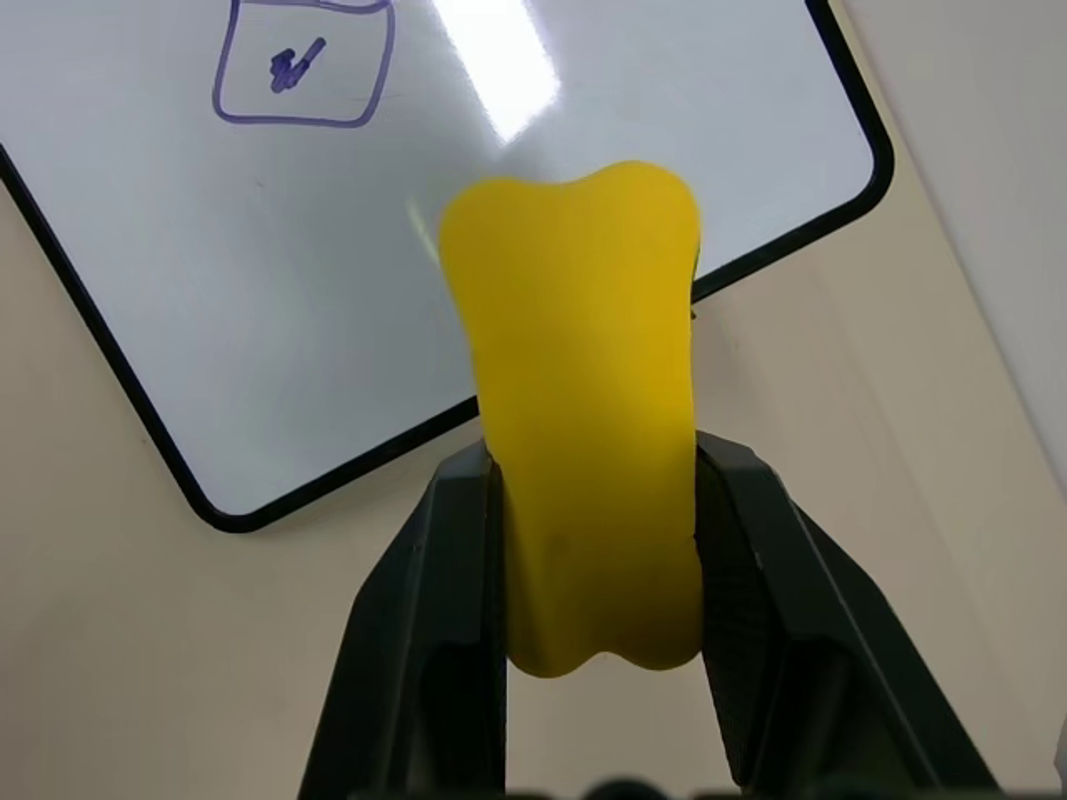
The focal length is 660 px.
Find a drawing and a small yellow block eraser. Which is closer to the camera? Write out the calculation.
Drawing: pixel (284, 74), depth ≈ 16.0 cm
Small yellow block eraser: pixel (569, 275), depth ≈ 8.3 cm
Compare the depths: 8.3 < 16.0
Closer: small yellow block eraser
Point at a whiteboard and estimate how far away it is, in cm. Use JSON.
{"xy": [242, 167], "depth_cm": 16.3}
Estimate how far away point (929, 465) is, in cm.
20.3
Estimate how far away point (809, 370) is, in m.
0.195
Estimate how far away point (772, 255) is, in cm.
16.1
